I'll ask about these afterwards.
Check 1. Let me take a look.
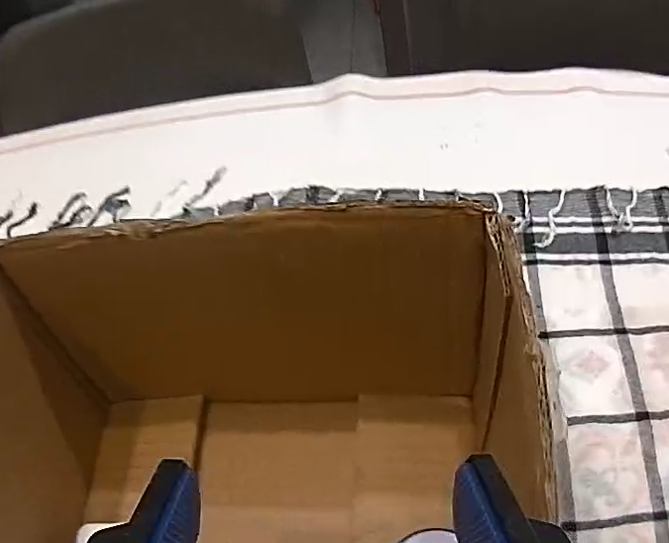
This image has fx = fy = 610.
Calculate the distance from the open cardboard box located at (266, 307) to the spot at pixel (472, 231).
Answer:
10.0 cm
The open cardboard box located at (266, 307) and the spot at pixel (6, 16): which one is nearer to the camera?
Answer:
the open cardboard box located at (266, 307)
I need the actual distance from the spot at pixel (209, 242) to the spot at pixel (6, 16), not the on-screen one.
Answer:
165.3 cm
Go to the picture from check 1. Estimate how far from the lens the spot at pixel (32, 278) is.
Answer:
26.4 cm
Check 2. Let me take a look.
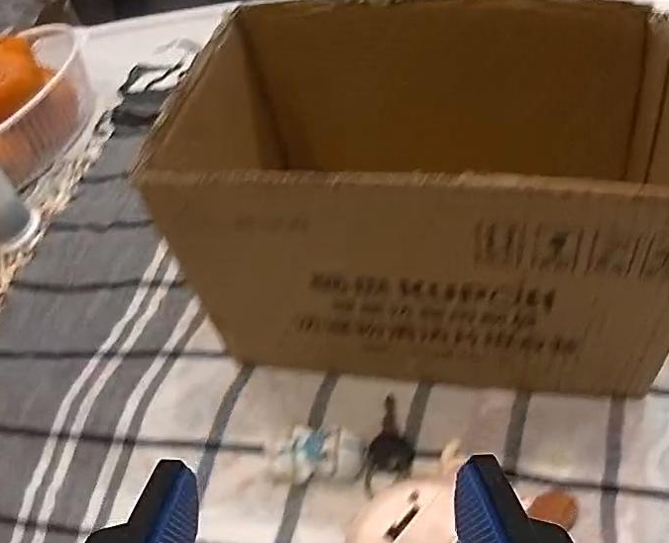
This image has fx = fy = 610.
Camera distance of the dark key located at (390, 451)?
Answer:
29.1 cm
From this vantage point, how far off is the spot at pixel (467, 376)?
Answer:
29.8 cm
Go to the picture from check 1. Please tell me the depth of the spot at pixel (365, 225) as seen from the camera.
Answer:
23.2 cm
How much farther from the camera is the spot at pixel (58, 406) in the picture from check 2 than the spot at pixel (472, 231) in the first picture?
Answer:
11.9 cm
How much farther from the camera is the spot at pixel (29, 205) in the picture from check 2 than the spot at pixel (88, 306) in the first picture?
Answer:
22.2 cm
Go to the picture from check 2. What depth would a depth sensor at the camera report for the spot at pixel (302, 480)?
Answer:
28.3 cm
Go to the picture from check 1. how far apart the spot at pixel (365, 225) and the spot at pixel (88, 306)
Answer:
14.3 cm
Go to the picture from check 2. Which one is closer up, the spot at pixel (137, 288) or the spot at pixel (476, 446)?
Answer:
the spot at pixel (476, 446)
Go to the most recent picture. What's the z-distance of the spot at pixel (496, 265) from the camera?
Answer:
22.5 cm
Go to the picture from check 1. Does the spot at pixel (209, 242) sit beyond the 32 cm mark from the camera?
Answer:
no
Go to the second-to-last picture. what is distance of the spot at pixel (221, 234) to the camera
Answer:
23.9 cm
